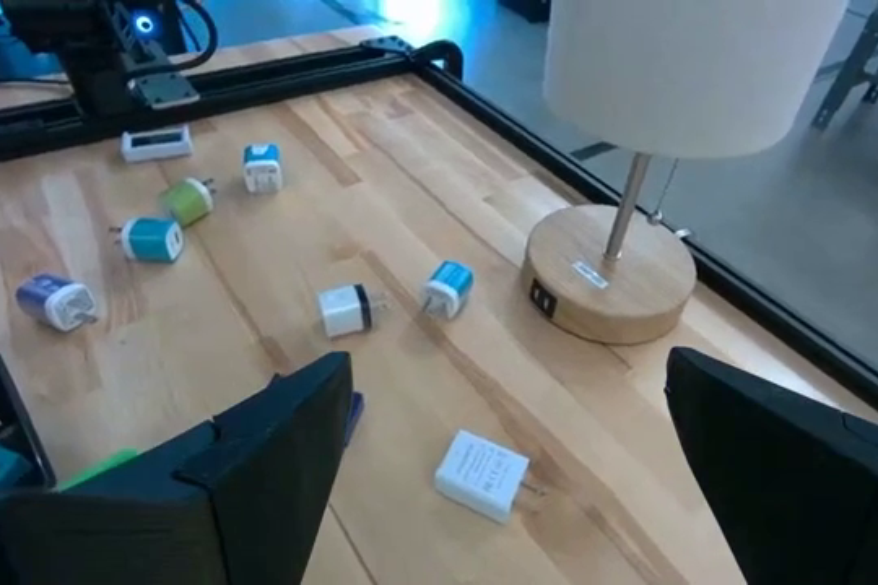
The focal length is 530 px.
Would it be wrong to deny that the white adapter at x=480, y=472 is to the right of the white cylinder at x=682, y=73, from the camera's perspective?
no
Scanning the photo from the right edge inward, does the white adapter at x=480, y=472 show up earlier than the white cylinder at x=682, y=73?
no
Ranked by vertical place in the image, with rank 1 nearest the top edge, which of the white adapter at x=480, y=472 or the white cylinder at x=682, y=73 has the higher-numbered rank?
the white adapter
